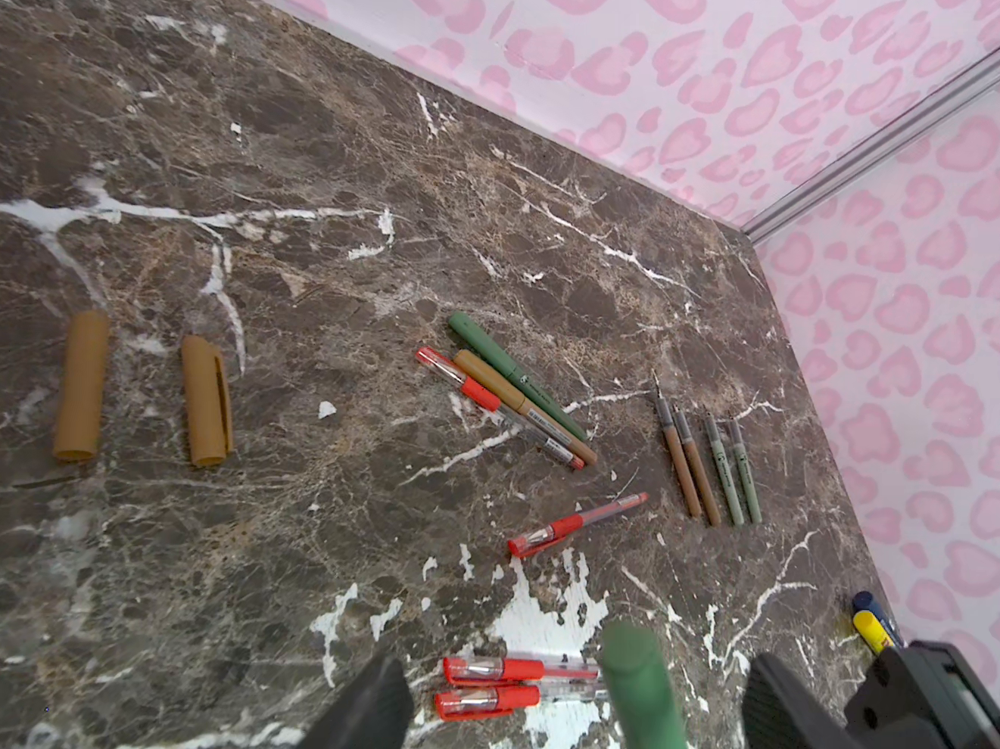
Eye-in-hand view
### Along the gripper's pointing direction, how far is the fingertip plane from the red pen at <542, 538>?
0.205 m

### Looking at the gripper, is the red pen at <542, 538> off to its left or its right?
left

